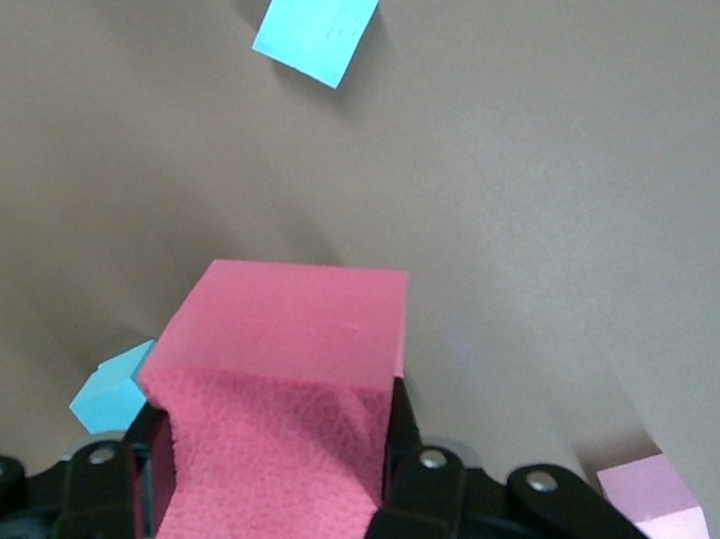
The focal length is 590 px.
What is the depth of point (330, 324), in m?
0.146
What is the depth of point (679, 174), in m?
0.436
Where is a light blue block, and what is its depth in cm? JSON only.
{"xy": [317, 19], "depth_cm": 36.0}
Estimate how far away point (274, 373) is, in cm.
12.8
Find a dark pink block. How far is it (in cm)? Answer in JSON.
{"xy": [272, 367], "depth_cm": 13.0}
